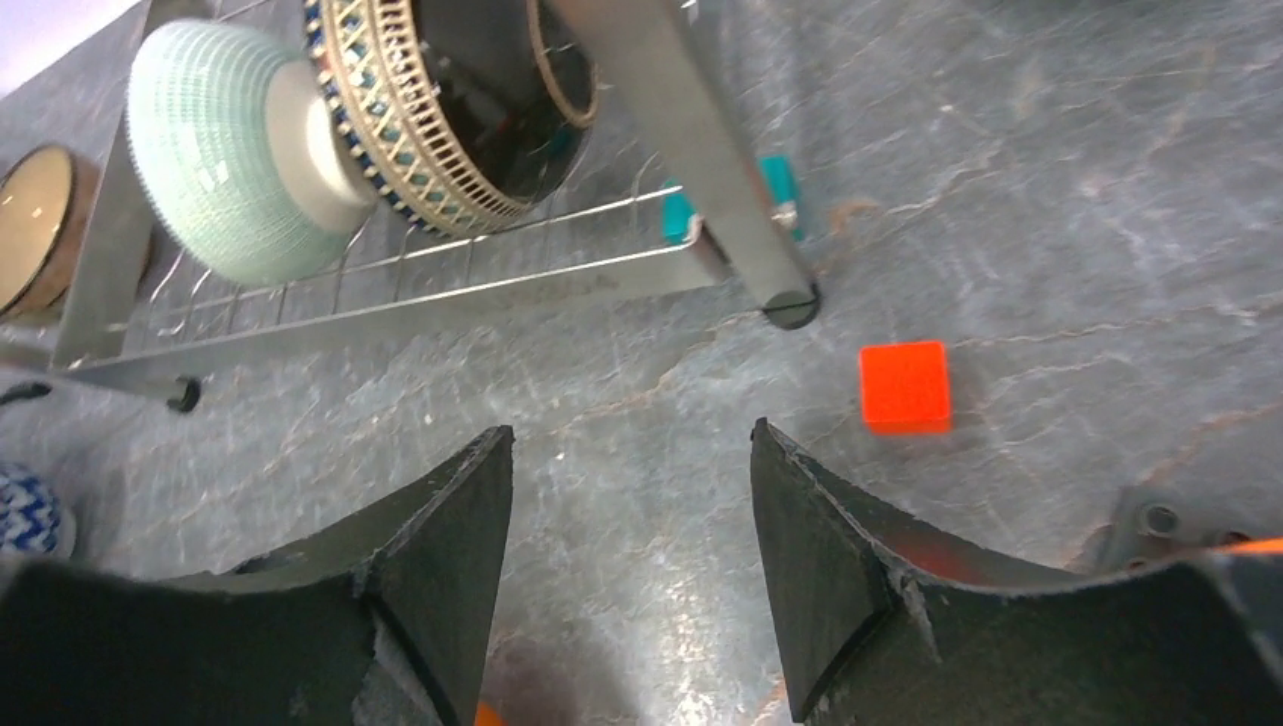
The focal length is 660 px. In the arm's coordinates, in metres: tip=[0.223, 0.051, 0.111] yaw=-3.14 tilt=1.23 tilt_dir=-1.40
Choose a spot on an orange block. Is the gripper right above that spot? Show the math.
Orange block: pixel (902, 369)
Going straight down, the gripper lands at: (758, 489)
Error right in the picture ~ 0.055 m
Error up in the picture ~ 0.032 m
Picture right, in the arm's axes = (cos(yaw), sin(yaw)) = (cos(-3.14), sin(-3.14)) = (-1.000, -0.002)
Picture up, in the arm's axes = (-sin(yaw), cos(yaw)) = (0.002, -1.000)
Move = error right * picture right + error up * picture up = 0.055 * (-1.000, -0.002) + 0.032 * (0.002, -1.000) = (-0.055, -0.032) m
Goal = tip + move = (0.223, 0.051) + (-0.055, -0.032) = (0.168, 0.019) m
Length of the move = sqrt((-0.055)**2 + (-0.032)**2) = 0.064 m
Lined up (within 0.02 m)? 0.064 >= 0.02, so no
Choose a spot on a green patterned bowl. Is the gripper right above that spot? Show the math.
Green patterned bowl: pixel (260, 195)
Going straight down, the gripper lands at: (758, 489)
Error right in the picture ~ -0.161 m
Error up in the picture ~ 0.109 m
Picture right, in the arm's axes = (cos(yaw), sin(yaw)) = (cos(-3.14), sin(-3.14)) = (-1.000, -0.002)
Picture up, in the arm's axes = (-sin(yaw), cos(yaw)) = (0.002, -1.000)
Move = error right * picture right + error up * picture up = -0.161 * (-1.000, -0.002) + 0.109 * (0.002, -1.000) = (0.161, -0.109) m
Goal = tip + move = (0.223, 0.051) + (0.161, -0.109) = (0.384, -0.058) m
Length of the move = sqrt(0.161**2 + (-0.109)**2) = 0.194 m
Lined up (within 0.02 m)? 0.194 >= 0.02, so no
